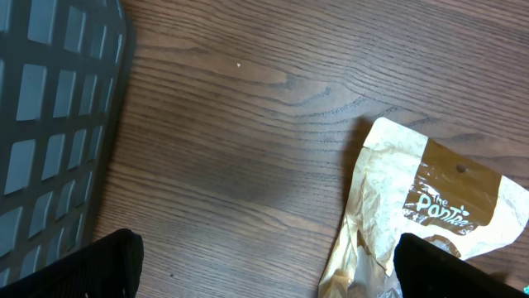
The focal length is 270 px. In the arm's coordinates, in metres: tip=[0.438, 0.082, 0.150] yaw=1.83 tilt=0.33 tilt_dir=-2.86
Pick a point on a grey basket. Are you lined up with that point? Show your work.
Grey basket: pixel (64, 36)
Where the gripper would land: (265, 164)
Gap right in the image ≈ -0.102 m
Gap up in the image ≈ 0.085 m
Image right, in the arm's axes = (cos(yaw), sin(yaw)) = (cos(1.83), sin(1.83)) = (-0.256, 0.967)
Image up, in the arm's axes = (-sin(yaw), cos(yaw)) = (-0.967, -0.256)
Move = gap right × image right + gap up × image up = -0.102 × (-0.256, 0.967) + 0.085 × (-0.967, -0.256) = (-0.056, -0.120) m
Goal = tip + move = (0.438, 0.082) + (-0.056, -0.120) = (0.382, -0.038) m
Length of the move = √((-0.056)² + (-0.120)²) = 0.132 m
Lined up (within 0.02 m)? 0.132 ≥ 0.02, so no
